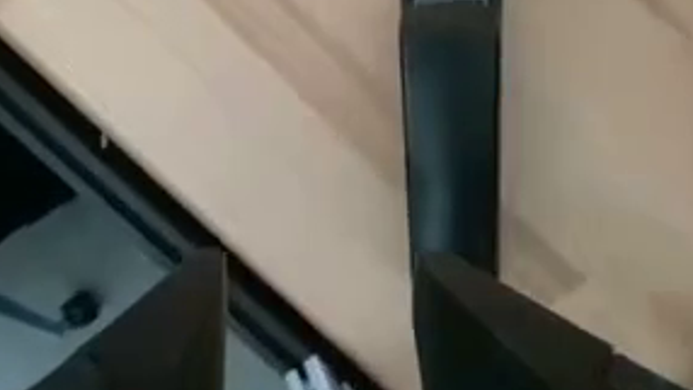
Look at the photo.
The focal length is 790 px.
Between the black block at (451, 146) and point (270, 110), the one lying at greater depth is point (270, 110).
The z-distance from the camera to point (202, 185) is 31.8 cm.
Of point (323, 66) and point (396, 347), the more distant from the viewpoint is point (396, 347).
The depth at point (592, 83) is 27.5 cm.
Along the camera's viewing axis, point (679, 342) is 31.4 cm out.
Measured from the camera, point (52, 228) is 127.4 cm away.
